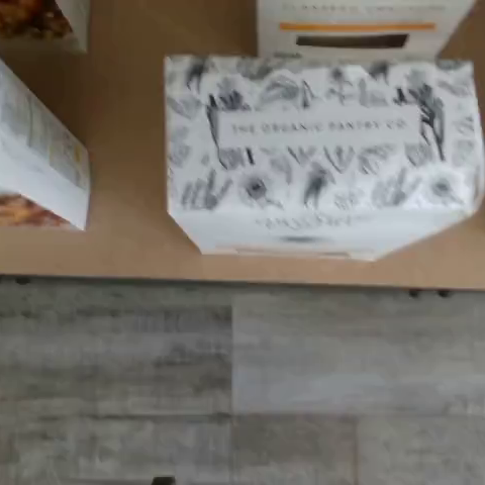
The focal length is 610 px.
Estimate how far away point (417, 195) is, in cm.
23.6
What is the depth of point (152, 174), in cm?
42.8
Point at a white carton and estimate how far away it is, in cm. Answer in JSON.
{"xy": [299, 157], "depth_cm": 23.6}
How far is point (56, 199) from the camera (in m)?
0.356
